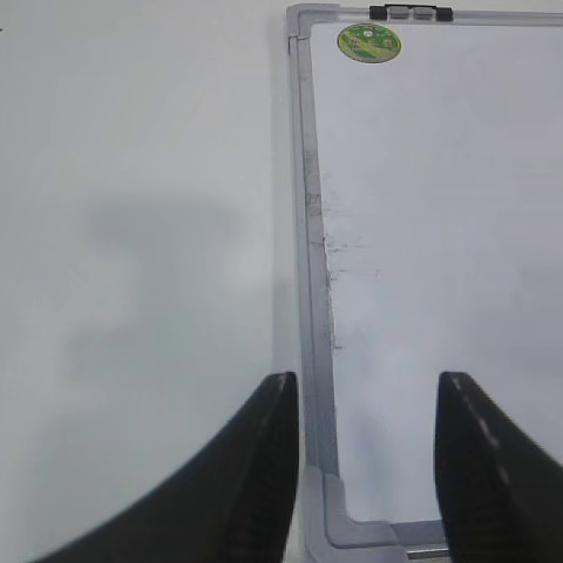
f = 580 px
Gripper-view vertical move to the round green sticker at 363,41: up
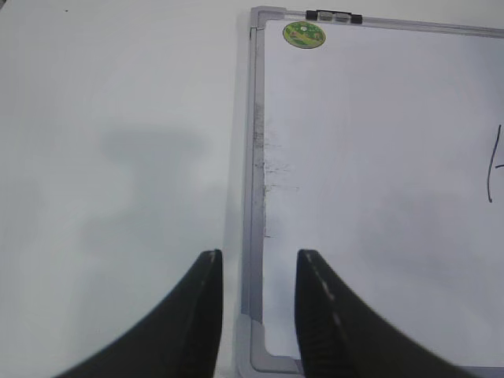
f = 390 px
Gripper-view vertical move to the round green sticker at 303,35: up
